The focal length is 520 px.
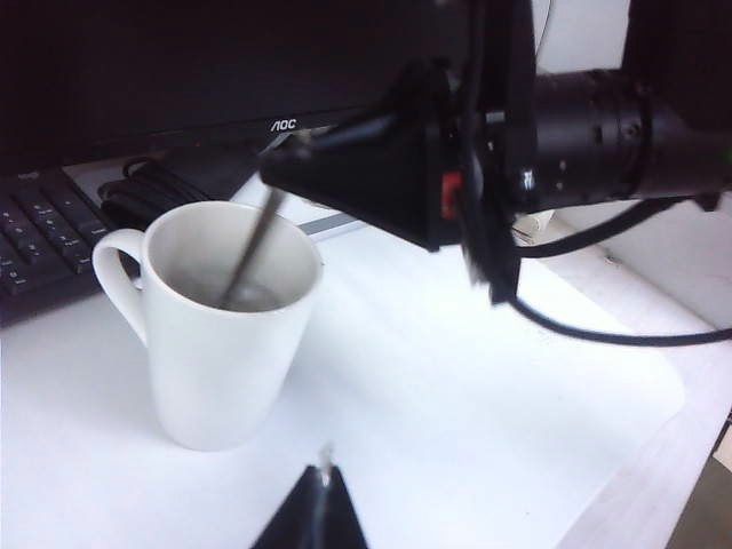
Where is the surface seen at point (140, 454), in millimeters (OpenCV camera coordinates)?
(-129, 98, 287)

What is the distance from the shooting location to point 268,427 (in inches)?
12.67

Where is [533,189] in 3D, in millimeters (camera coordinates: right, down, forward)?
(61, -33, 199)

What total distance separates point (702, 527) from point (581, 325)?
0.195 meters

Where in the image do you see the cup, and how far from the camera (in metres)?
(219, 332), 0.225 metres

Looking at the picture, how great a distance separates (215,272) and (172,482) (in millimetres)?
115

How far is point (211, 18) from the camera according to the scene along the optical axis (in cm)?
32.0

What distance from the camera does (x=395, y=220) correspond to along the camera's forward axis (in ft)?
0.734

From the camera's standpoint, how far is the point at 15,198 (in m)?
0.362

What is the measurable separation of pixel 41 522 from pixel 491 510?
0.247 m

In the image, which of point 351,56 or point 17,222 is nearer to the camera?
point 17,222

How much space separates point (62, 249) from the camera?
13.42 inches

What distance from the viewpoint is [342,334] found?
1.302ft

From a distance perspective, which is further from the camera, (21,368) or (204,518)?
(21,368)

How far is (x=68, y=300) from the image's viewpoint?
34.5 cm

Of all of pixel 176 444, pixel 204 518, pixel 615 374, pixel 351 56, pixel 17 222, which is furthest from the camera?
pixel 615 374

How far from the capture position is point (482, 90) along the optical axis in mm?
194

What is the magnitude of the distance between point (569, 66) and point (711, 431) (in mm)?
479
